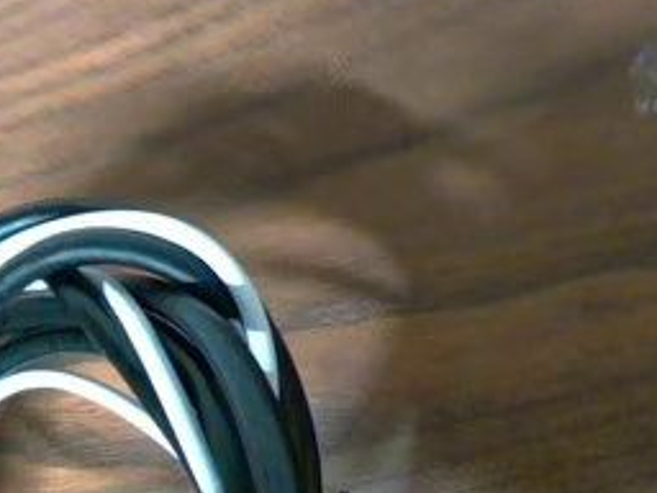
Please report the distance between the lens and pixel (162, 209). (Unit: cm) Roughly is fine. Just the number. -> 16
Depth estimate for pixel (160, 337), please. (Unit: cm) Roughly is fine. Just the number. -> 11
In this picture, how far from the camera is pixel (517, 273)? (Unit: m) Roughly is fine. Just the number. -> 0.14
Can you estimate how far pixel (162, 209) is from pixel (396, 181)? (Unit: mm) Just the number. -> 46
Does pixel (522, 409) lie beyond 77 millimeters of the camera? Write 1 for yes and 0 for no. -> 1
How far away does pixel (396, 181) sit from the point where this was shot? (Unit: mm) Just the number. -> 148
